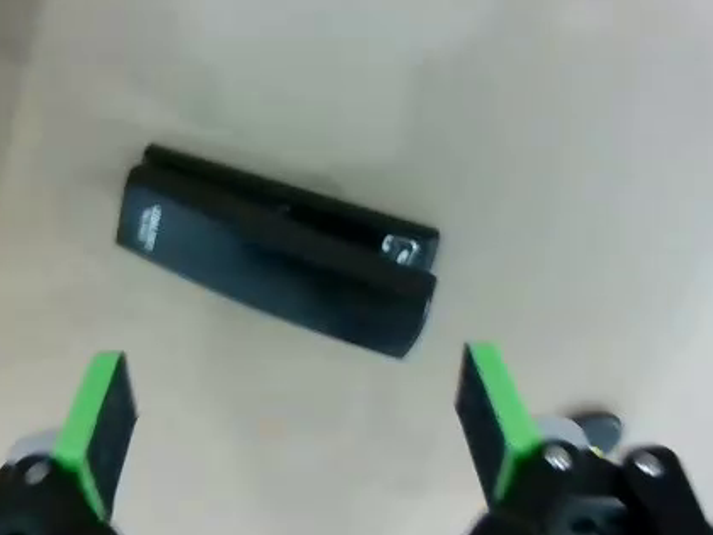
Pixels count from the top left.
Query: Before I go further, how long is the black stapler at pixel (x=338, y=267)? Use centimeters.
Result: Best guess, 10.7 centimeters.
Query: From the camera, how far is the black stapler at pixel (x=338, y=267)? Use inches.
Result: Close to 7.6 inches.
